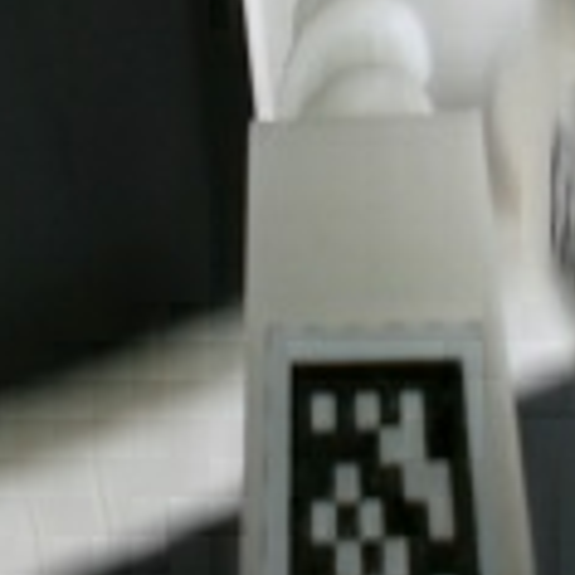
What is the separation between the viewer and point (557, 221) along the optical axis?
0.619 ft

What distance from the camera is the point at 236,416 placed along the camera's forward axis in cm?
21.7

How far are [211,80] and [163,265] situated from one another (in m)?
0.036

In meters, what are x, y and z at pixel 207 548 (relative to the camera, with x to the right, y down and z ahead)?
(-0.027, 0.049, 0.260)

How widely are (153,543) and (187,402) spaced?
0.154ft

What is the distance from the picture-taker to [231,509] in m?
0.255

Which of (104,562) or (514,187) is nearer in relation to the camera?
(514,187)

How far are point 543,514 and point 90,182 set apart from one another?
0.161 meters

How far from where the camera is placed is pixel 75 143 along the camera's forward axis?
231mm

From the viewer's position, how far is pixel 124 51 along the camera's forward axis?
0.739 ft

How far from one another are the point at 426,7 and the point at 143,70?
0.083m

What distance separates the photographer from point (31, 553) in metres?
0.223

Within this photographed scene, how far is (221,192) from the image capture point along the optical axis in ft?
0.769

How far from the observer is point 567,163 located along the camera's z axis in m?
0.178

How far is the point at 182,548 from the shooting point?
259 mm

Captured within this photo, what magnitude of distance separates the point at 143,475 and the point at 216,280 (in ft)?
0.136

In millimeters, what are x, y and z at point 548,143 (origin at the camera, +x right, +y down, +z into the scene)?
(66, -21, 192)

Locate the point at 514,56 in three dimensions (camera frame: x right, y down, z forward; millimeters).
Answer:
(68, -39, 227)
